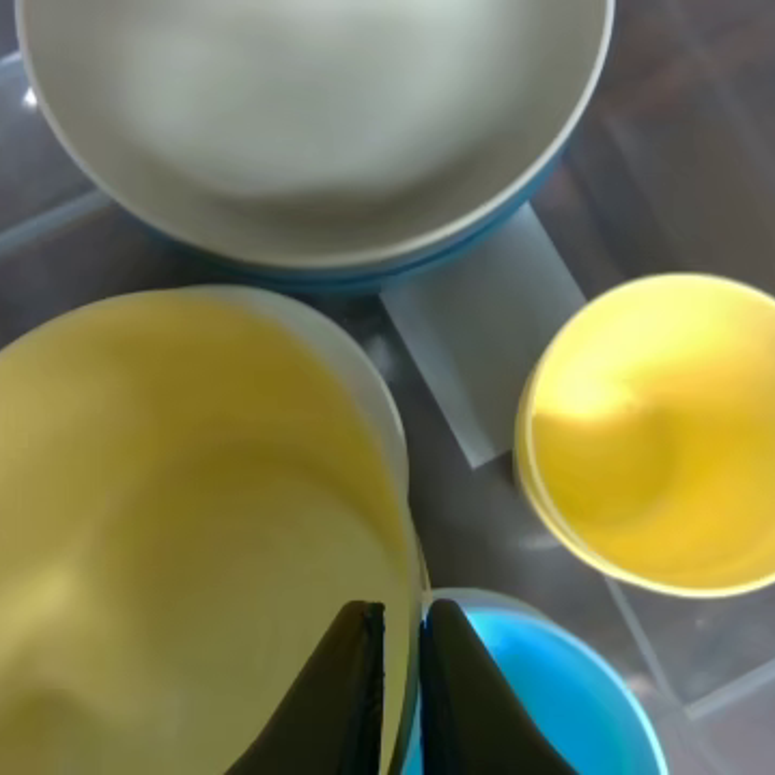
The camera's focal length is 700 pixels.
How far are the tips of the gripper jaws from the yellow bowl at 689,433? Report lengths in centimeters. Roughly is fine.
=> 17
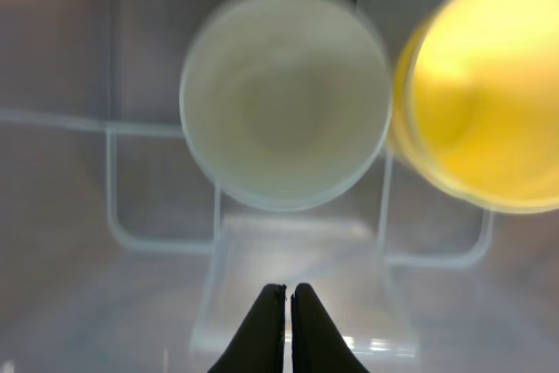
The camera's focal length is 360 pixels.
How far are the tips of the gripper jaws from the cup at 285,94? Report lengths in centimeters. Roughly is fine.
=> 14
